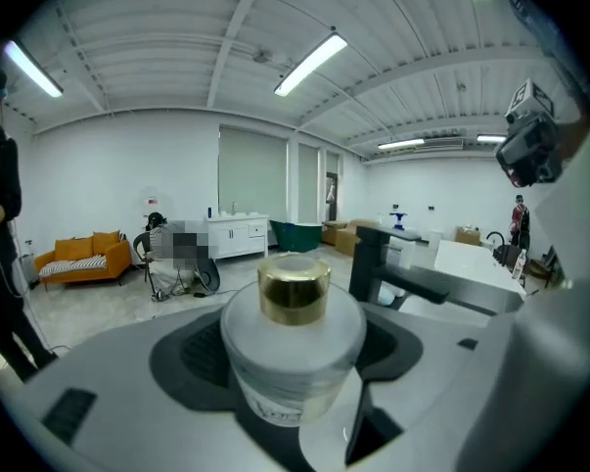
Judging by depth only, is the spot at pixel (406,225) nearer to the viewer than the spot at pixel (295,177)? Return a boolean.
False
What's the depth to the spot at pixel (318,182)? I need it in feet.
12.1 feet
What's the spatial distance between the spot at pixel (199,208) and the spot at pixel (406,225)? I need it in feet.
16.7 feet
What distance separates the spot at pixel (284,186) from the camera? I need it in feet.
10.2 feet
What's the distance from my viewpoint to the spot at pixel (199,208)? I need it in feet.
7.1 feet
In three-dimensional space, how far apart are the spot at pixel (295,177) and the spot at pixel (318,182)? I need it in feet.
2.8 feet
